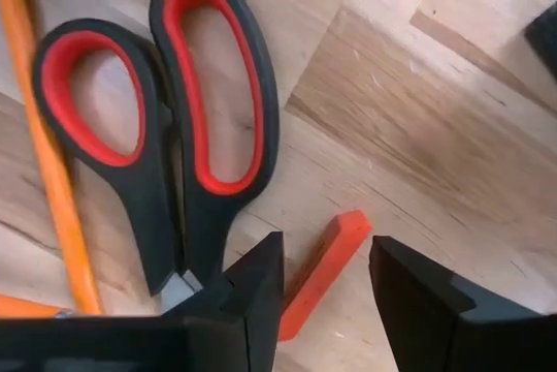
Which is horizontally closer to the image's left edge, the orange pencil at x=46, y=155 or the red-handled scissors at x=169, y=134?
The orange pencil.
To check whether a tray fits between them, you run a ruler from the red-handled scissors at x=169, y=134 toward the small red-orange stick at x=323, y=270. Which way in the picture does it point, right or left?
Right.
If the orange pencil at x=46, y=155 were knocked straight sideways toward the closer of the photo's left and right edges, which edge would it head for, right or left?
Left.
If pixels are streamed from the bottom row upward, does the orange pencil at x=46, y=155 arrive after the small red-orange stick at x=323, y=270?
Yes.
